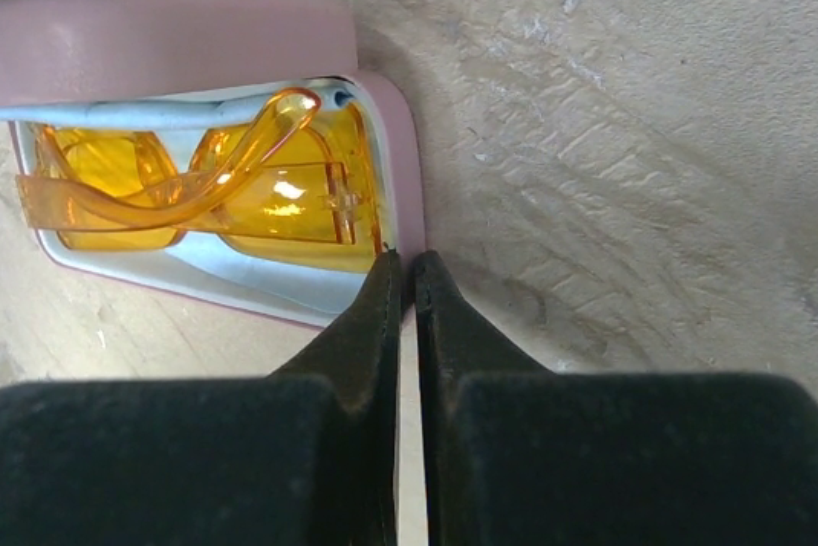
<question>How far is the open pink case located at column 133, row 46 laterally from where the fingertips are?</question>
<answer>41 mm to the left</answer>
<question>The open pink case located at column 133, row 46 — depth?</question>
<answer>88 mm</answer>
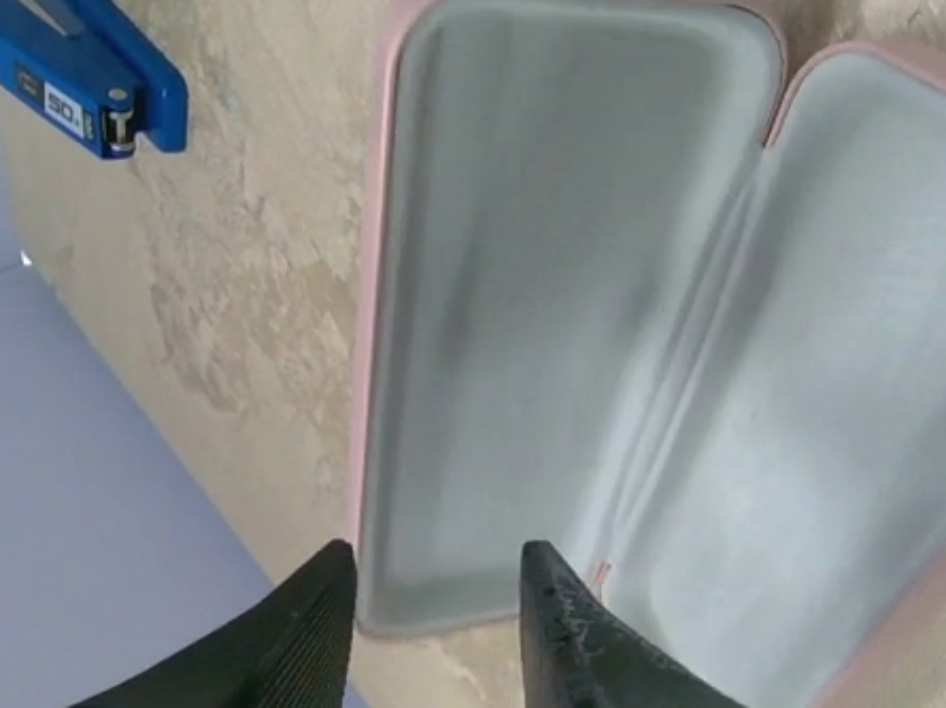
<question>How far is the blue stapler located at column 49, row 54 laterally from where the fingertips are?</question>
<answer>144 mm to the left</answer>
<question>The pink case located at column 730, row 309 — depth?</question>
<answer>177 mm</answer>
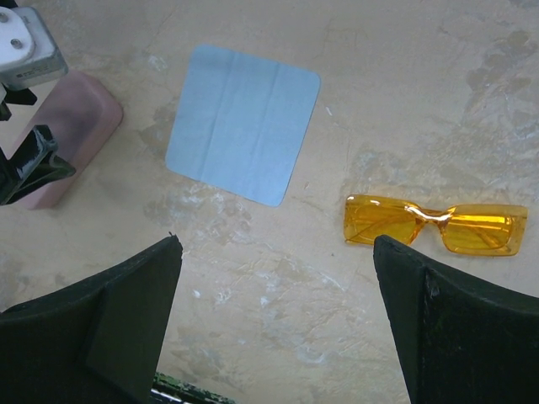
<question>How far is the light blue square cloth located at column 242, row 123 laterally from where the fingertips are?</question>
<answer>31 mm to the left</answer>
<question>The sunglasses located at column 483, row 231 — depth?</question>
<answer>273 mm</answer>
